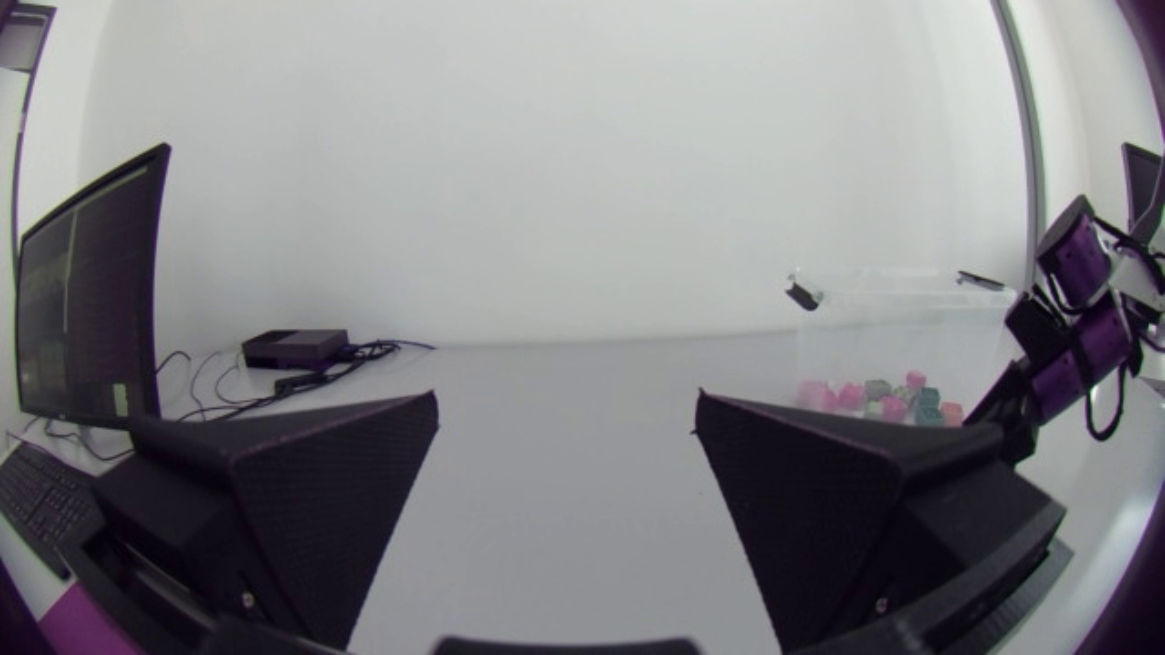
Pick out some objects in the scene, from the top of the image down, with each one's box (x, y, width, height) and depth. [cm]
- green cube: [865, 380, 27, 22]; 33.3 cm
- pink cube: [839, 382, 26, 29]; 34.4 cm
- pink cube: [881, 395, 27, 27]; 33.1 cm

